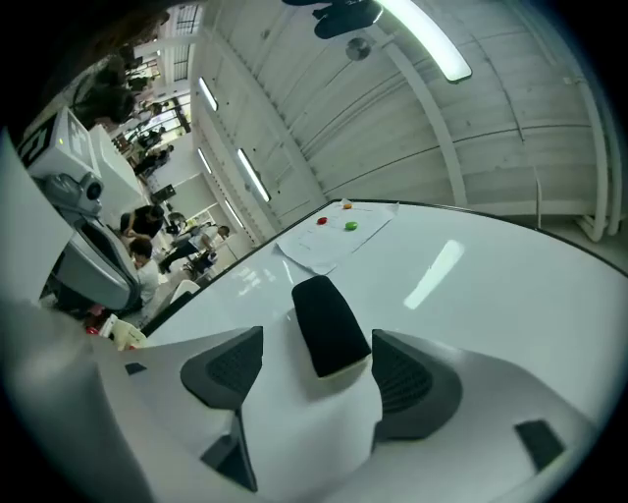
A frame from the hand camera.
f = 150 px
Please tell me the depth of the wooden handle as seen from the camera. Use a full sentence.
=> I'd need a view that shows the wooden handle, and this one doesn't.
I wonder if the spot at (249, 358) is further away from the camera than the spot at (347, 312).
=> no
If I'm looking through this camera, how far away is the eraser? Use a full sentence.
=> The picture puts the eraser at a depth of 13 cm.
